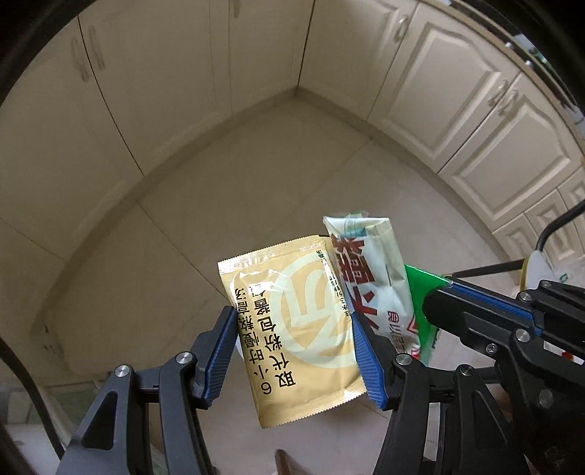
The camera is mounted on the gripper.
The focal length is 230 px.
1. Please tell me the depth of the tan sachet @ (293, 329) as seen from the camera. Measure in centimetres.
Close to 11.5 cm.
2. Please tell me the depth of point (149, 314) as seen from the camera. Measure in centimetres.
Close to 62.9 cm.
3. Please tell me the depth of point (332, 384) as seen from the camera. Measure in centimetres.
Close to 10.6 cm.
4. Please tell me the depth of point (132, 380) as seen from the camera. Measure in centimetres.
Close to 6.2 cm.
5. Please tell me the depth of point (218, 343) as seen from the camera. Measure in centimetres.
Close to 8.8 cm.
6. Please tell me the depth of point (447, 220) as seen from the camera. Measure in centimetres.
Close to 91.0 cm.
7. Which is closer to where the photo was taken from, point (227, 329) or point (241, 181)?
Point (227, 329) is nearer.
